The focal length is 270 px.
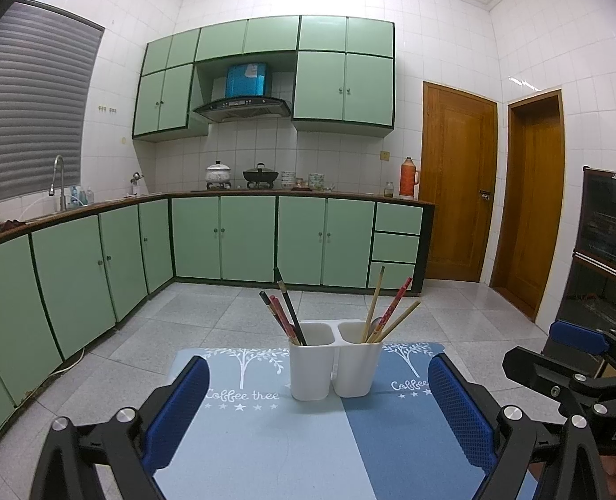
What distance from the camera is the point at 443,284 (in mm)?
2490

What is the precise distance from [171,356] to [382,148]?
237.3 centimetres

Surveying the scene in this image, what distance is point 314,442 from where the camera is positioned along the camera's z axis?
12.79 inches

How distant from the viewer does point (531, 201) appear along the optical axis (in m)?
1.999

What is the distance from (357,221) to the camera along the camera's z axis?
2.023 metres

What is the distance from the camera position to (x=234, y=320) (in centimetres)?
168.1

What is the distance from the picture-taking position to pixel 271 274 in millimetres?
2182

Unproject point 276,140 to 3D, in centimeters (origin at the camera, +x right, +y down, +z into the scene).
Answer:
(-29.7, -104.0, 243.2)

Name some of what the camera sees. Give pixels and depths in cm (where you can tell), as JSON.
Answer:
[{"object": "dark glass-front cabinet", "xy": [607, 243]}, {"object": "blue mat", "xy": [283, 456], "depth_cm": 29.9}, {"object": "white two-compartment holder", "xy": [334, 360], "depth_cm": 40.3}]

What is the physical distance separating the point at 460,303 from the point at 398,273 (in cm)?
64.0

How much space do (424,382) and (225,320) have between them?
4.742ft

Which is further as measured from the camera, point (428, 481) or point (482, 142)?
point (482, 142)

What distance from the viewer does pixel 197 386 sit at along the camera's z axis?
9.0cm

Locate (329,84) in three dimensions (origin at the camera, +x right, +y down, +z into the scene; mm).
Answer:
(153, -1314, 1866)

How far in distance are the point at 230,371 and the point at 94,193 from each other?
84.18 inches

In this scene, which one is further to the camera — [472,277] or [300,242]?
[472,277]

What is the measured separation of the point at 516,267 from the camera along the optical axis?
2.215 m

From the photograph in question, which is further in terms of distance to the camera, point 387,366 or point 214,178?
point 214,178
